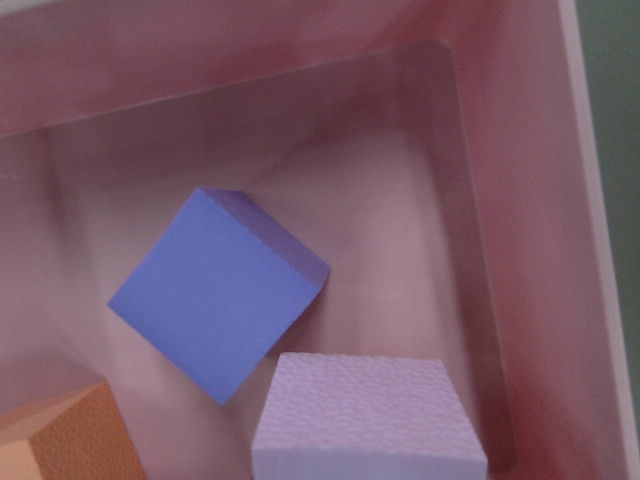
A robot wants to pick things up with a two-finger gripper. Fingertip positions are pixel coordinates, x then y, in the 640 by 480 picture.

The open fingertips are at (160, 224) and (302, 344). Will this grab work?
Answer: Yes

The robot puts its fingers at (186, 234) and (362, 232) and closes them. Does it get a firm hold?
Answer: No

